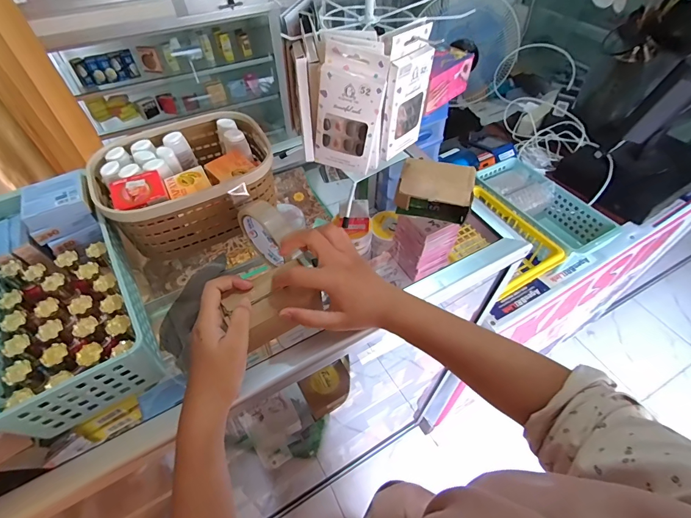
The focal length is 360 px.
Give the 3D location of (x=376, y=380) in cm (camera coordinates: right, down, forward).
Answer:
(11.2, 43.7, 128.8)

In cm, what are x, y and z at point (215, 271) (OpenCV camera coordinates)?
(-25.6, 2.4, 70.7)

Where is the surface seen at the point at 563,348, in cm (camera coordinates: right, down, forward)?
(89.9, 36.7, 147.6)

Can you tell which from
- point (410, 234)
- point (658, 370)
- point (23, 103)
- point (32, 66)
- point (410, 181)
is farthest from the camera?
point (658, 370)

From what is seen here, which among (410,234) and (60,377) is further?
(410,234)

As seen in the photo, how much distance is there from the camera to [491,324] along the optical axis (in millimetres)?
679

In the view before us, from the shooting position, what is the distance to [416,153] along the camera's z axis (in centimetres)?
61.7

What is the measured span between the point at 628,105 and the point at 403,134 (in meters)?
0.848

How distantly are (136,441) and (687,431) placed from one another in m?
1.757

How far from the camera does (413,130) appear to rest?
1.538 ft

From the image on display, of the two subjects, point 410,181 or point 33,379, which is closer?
point 33,379

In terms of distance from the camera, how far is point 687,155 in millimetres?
883

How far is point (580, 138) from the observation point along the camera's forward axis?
0.953 metres

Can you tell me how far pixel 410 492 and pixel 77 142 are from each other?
1.464 meters

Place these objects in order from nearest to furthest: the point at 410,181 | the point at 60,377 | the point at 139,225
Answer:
1. the point at 60,377
2. the point at 139,225
3. the point at 410,181

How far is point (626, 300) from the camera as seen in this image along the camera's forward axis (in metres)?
1.520

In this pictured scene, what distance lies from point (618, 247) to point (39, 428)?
0.998m

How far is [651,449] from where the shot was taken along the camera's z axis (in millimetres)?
280

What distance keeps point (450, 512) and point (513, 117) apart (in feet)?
3.516

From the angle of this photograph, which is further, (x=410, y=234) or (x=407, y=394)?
(x=407, y=394)

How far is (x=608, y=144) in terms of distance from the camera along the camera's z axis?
3.566 ft

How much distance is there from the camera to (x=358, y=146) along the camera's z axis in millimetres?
427

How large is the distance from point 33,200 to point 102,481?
36.2 centimetres
